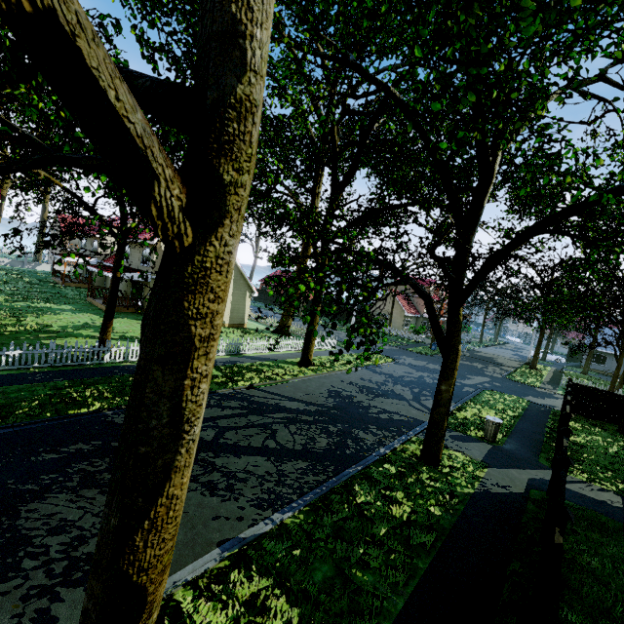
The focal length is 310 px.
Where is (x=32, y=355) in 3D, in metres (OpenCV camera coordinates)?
(-12.07, 1.88, 13.48)

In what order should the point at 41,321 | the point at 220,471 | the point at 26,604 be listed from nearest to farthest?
1. the point at 26,604
2. the point at 220,471
3. the point at 41,321

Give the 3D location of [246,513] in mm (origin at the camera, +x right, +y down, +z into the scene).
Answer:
(-1506, 4608, 7141)

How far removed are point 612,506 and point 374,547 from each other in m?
8.75

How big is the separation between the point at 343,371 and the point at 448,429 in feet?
26.5

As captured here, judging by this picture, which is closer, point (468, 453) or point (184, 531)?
point (184, 531)

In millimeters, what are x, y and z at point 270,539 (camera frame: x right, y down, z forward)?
(-869, 4774, 6543)

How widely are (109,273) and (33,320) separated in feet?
22.3

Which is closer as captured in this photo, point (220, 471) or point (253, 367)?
point (220, 471)

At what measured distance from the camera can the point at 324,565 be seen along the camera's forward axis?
609 cm

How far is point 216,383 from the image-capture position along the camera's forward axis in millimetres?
14625

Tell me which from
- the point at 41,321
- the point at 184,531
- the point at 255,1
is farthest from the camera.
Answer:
the point at 41,321

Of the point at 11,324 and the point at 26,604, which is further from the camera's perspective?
the point at 11,324

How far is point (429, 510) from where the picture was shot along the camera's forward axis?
8.23 metres

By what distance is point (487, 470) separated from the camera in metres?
10.9

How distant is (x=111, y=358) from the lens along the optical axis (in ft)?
47.4

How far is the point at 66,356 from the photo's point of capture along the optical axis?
46.4 ft

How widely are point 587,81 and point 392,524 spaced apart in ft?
48.3

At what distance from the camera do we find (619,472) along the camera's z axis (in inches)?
480

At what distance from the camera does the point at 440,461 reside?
10695 mm

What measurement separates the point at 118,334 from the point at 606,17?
2430 cm

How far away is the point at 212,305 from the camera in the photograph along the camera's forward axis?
219cm

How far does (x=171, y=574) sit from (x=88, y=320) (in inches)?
821
